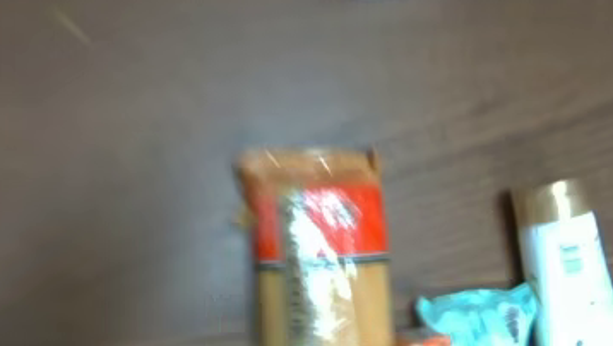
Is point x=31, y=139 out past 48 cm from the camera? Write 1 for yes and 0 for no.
0
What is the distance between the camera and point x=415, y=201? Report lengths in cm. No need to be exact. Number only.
38
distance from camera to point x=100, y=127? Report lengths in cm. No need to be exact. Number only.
35
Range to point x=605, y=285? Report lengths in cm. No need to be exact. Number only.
36
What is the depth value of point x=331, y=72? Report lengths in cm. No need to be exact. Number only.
39
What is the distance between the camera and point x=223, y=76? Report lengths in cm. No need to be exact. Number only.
37
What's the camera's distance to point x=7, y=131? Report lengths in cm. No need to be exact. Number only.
34
